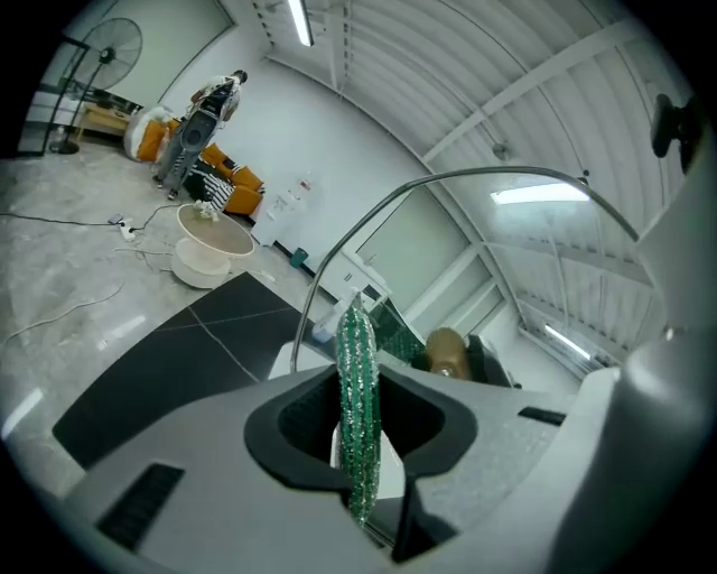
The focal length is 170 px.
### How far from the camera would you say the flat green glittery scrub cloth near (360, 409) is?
0.075 metres

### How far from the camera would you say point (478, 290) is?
3.267 metres

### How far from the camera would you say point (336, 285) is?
2.520 metres

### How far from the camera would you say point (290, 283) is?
2.182 metres

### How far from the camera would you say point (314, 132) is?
2.180 metres

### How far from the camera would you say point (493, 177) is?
1.639 metres

